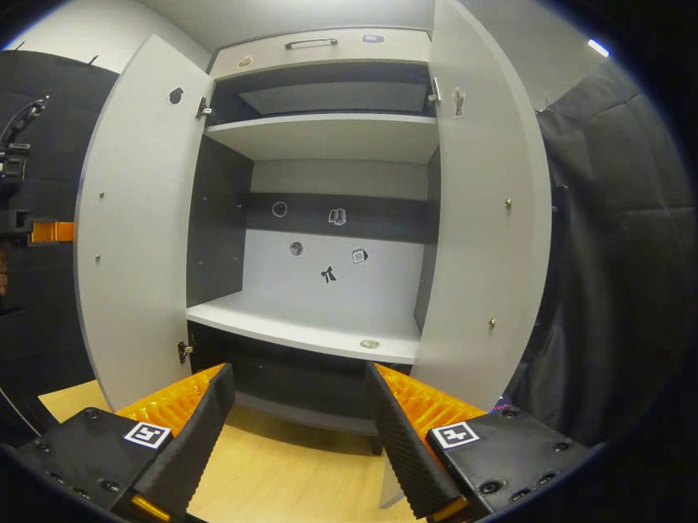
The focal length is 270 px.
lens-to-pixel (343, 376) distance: 0.60 metres
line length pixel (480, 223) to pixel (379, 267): 0.50 metres
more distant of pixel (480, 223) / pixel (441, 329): pixel (441, 329)
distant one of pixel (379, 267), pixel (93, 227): pixel (379, 267)
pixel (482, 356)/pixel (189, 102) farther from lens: pixel (189, 102)
